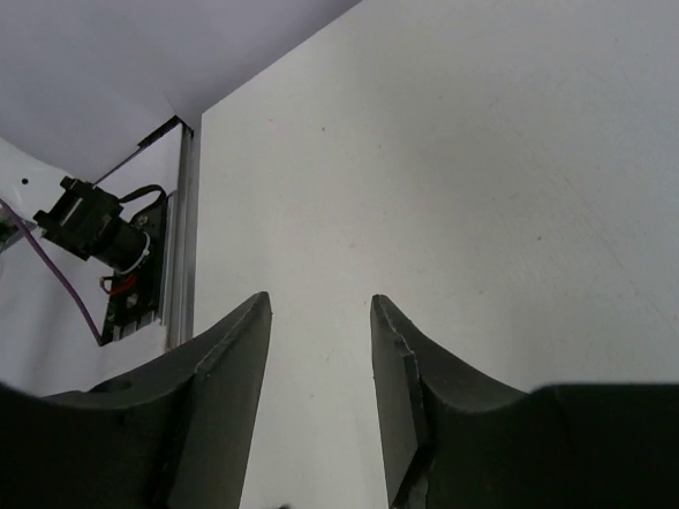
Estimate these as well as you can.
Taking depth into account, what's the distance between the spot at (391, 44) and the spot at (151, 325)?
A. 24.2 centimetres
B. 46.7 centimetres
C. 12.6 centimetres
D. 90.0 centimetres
B
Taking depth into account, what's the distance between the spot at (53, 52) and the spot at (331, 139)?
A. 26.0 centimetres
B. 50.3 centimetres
B
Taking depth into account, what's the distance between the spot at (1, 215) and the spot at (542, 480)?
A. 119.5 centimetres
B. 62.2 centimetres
A
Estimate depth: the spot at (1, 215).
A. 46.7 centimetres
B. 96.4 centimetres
B
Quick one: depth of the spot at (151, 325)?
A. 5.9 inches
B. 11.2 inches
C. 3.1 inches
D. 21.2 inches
D
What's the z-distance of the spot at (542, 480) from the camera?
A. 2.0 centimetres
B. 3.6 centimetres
B
